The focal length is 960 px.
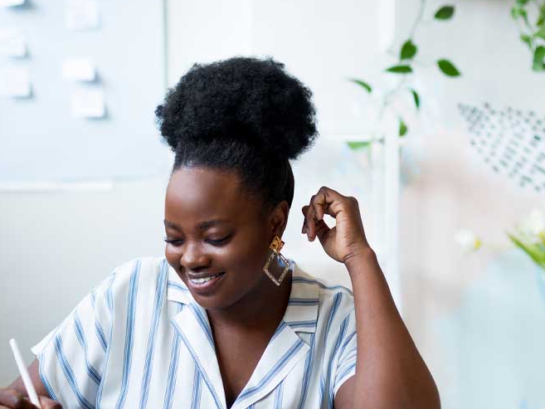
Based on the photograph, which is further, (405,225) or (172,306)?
(405,225)

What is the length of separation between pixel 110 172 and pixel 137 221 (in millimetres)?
164

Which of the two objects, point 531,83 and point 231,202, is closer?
point 231,202

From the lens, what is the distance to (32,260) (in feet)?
9.29

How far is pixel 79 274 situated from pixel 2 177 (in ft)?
1.21

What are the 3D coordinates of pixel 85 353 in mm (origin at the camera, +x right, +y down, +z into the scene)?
(-290, 231, 1462)

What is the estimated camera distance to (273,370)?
143cm

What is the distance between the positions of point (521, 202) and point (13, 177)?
4.83 ft

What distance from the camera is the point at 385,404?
51.1 inches

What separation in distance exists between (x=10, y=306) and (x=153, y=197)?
0.54 metres

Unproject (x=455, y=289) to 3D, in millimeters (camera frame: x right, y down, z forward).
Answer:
(515, 238, 2728)

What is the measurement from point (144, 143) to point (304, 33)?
569 mm

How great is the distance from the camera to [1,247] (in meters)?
2.82

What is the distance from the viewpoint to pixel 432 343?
8.93 feet

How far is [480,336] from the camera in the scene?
274cm

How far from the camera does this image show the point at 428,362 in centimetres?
269

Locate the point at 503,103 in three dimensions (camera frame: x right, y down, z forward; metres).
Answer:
(0.65, -0.28, 2.73)

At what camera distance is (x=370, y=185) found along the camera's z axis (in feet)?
9.05

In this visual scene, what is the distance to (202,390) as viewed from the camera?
1.41 meters

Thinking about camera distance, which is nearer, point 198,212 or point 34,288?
point 198,212

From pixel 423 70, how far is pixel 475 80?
0.50 feet
